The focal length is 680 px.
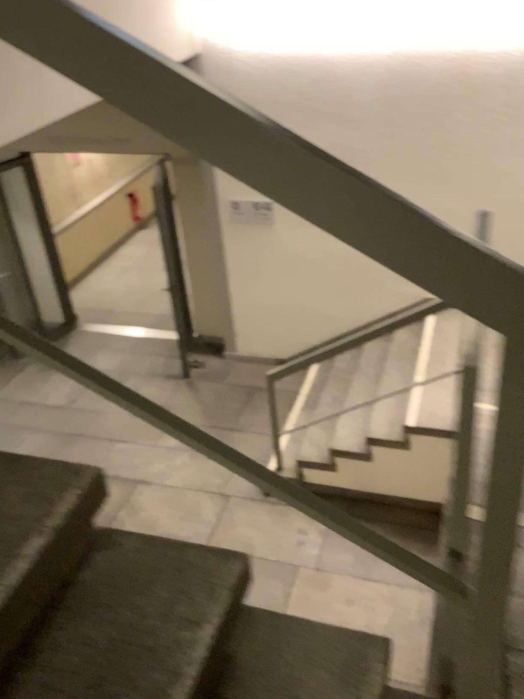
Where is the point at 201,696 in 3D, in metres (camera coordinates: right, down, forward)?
(-0.11, 0.63, 1.24)

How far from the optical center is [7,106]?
3.50 metres

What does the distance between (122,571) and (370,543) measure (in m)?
0.50

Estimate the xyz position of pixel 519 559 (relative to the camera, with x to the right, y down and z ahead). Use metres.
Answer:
(0.72, 0.58, 1.91)

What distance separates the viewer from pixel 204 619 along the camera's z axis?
4.06ft

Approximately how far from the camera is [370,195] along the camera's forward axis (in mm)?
819

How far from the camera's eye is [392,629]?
4312 mm

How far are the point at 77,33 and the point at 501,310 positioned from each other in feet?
2.02

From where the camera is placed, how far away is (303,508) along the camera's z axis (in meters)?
1.18

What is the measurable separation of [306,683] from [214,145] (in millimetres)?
976

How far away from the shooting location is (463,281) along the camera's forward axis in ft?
2.72

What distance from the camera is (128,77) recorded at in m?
0.82

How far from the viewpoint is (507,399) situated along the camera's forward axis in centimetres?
93

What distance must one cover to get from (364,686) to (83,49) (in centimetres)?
115

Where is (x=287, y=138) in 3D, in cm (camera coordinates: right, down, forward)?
(3, -25, 82)

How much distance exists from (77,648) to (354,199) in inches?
34.8

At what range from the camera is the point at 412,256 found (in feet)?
2.74

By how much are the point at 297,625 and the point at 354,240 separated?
846mm
